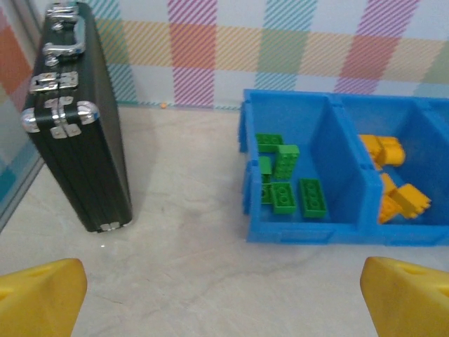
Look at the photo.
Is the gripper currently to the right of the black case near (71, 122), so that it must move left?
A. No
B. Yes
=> B
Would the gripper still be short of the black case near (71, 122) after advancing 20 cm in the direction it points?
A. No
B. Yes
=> A
